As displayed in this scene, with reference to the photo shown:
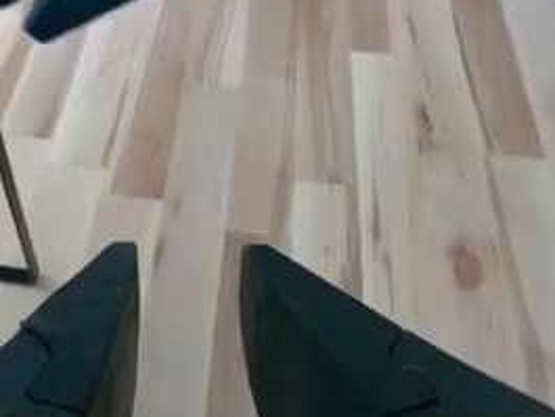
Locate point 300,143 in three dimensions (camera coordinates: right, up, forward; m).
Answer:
(0.015, 0.049, 0.522)

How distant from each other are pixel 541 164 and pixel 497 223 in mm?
70

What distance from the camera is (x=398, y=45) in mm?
606

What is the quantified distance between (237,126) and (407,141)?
0.126 metres

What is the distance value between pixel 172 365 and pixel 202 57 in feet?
0.909

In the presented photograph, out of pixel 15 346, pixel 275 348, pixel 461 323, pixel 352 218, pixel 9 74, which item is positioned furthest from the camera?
pixel 9 74

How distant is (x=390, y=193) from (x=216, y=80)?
0.548ft

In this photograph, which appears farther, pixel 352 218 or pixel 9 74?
pixel 9 74

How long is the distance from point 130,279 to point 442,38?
0.571 metres

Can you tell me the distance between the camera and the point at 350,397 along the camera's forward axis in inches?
2.79

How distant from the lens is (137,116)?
521mm

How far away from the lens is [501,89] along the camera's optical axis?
1.904 feet

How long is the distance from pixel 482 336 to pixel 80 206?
26.8 cm

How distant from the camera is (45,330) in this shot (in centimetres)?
7.1

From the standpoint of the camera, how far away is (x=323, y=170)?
1.666 ft

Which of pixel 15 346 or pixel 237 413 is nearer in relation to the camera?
pixel 15 346

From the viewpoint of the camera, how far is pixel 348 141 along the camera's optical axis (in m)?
0.528

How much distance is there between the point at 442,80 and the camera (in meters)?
0.581

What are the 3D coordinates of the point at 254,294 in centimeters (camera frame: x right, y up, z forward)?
(-0.4, -1.2, 9.7)

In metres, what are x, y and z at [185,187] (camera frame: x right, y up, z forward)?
(-0.067, 0.015, 0.484)

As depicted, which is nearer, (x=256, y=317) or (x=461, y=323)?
(x=256, y=317)

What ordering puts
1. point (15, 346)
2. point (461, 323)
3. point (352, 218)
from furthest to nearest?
1. point (352, 218)
2. point (461, 323)
3. point (15, 346)

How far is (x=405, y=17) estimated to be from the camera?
0.630m
